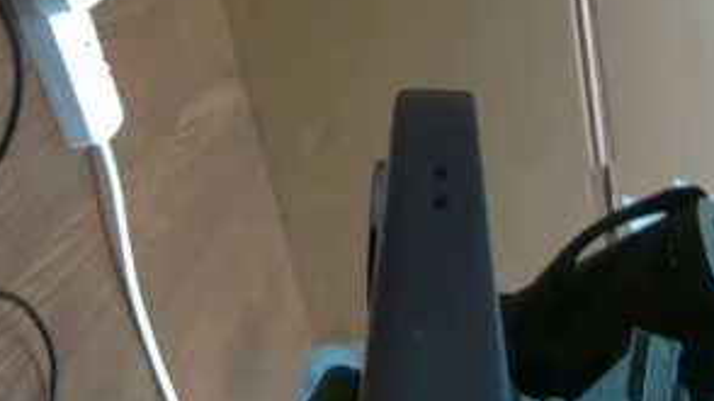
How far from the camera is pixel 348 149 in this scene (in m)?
1.05

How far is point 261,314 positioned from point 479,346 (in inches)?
35.65

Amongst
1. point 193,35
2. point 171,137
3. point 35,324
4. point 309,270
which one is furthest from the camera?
point 309,270

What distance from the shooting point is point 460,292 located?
0.285ft

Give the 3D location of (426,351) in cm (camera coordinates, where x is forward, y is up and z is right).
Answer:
(8.0, -1.5, 0.7)

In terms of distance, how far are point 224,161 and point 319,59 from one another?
7.33 inches

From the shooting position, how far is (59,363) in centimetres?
56.2

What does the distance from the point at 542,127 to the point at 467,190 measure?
0.93 metres

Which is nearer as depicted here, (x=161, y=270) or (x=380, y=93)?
(x=161, y=270)

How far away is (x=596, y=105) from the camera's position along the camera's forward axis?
981 millimetres

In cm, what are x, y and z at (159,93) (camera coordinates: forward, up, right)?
(77.4, 10.5, -19.3)

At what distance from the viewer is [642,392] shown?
16.4 cm

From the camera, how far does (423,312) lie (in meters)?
0.09

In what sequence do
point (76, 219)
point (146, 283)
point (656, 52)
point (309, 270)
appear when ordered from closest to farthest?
point (76, 219), point (146, 283), point (656, 52), point (309, 270)

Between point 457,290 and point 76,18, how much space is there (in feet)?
1.85

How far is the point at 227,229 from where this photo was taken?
2.950 feet

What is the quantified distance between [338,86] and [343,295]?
1.008 ft

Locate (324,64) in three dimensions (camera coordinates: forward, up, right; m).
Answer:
(1.005, 0.175, -0.041)

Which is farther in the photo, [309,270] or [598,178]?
[309,270]

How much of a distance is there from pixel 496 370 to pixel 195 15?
86.8 centimetres

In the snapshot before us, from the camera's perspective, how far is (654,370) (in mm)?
169

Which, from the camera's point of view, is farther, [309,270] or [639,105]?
[309,270]

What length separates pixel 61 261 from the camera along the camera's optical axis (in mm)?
579
